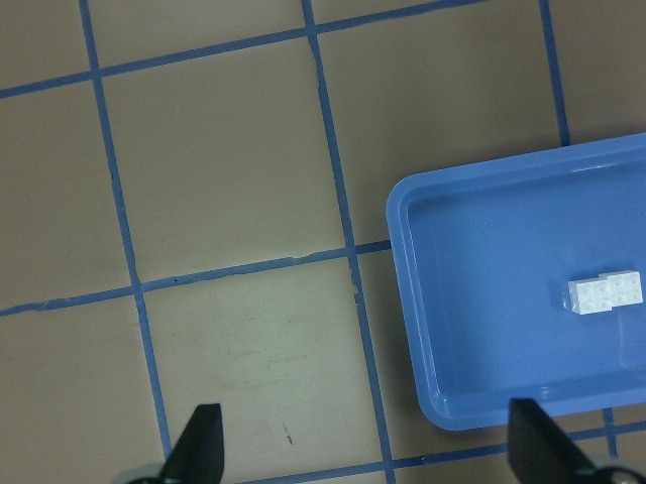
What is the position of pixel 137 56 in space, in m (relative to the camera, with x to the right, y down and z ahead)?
(-0.205, -0.204, 0.511)

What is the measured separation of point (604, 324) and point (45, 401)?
0.62 meters

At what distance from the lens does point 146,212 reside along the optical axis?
516 millimetres

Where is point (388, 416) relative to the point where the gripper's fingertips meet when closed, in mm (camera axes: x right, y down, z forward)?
(55, 131, 349)

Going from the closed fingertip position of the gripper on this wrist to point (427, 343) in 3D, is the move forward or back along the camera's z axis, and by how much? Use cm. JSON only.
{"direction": "forward", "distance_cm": 33.7}

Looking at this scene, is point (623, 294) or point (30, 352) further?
point (30, 352)

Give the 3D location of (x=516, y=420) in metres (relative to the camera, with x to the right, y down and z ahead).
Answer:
(0.057, 0.053, 0.139)

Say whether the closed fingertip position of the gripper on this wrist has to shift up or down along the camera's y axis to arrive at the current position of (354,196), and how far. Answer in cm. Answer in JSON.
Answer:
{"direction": "up", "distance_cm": 10.9}

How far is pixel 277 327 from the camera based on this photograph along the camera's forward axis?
1.683 ft

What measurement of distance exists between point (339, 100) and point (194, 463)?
17.37 inches

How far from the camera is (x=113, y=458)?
1.730ft

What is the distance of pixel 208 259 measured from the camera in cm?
51.4

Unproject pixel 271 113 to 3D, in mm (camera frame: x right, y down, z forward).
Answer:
(-59, -141, 506)

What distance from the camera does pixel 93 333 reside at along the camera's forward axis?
52.3 cm

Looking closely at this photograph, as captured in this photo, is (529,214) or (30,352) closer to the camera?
(529,214)

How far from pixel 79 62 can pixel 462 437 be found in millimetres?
586

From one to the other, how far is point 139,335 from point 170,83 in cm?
28.0

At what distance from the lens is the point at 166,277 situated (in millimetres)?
517

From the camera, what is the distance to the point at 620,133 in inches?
19.21

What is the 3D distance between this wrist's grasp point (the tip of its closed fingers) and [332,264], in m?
0.35

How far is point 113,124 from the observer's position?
514 mm

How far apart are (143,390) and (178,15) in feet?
1.36

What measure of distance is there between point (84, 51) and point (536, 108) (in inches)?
19.37

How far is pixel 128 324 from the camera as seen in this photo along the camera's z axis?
521 millimetres

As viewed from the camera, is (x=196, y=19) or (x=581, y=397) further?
(x=196, y=19)
